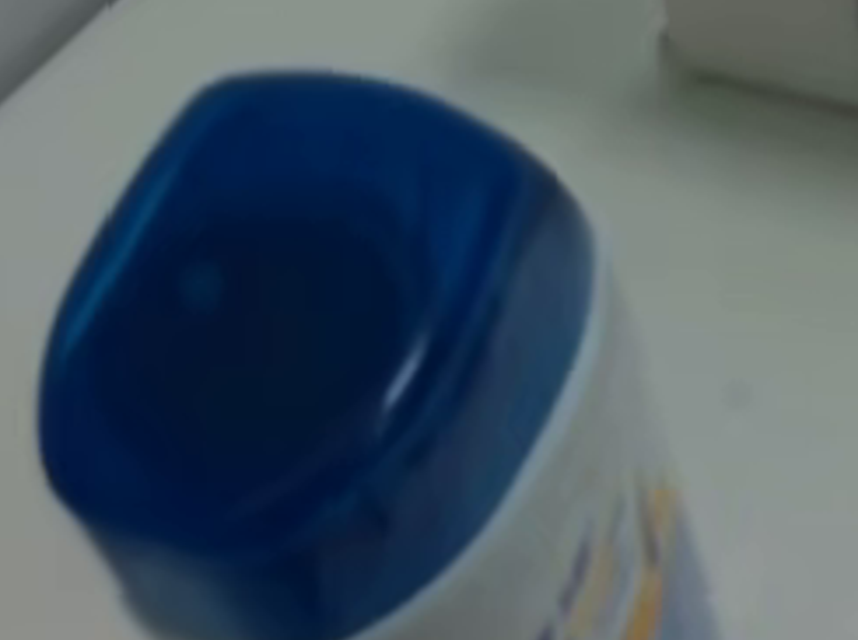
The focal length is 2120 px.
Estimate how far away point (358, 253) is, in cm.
16.7
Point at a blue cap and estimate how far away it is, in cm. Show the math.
Location: (320, 326)
Edge pixels: (155, 627), (444, 107)
Apparent span = sqrt((444 - 155)**2 + (627 - 107)**2) = 595 px
Real span ~ 4.7 cm
Distance = focal length * real span / apparent span = 2120 * 4.7 / 595 = 16.7 cm
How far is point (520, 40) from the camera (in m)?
0.368
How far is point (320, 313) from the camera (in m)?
0.164
